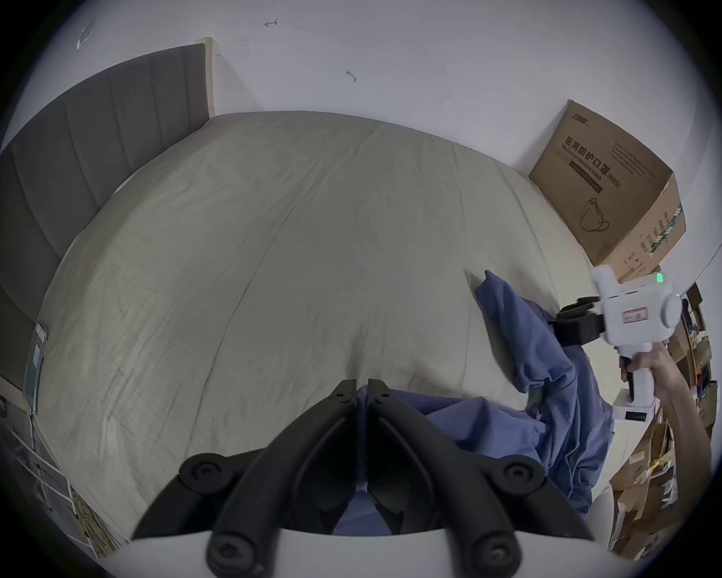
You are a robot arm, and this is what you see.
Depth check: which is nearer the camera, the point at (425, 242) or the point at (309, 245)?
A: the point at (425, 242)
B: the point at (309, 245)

B

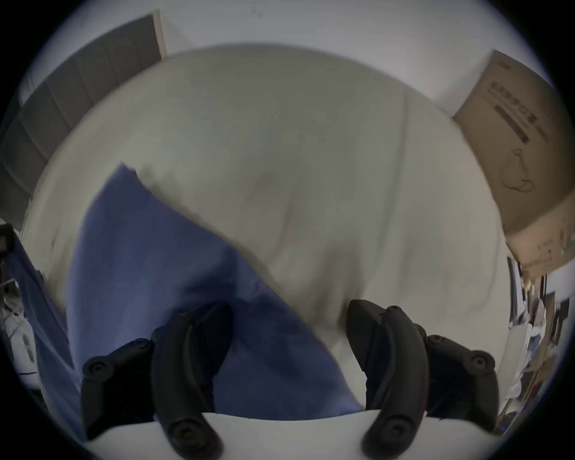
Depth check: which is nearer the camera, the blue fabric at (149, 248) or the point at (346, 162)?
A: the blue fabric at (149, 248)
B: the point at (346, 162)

A

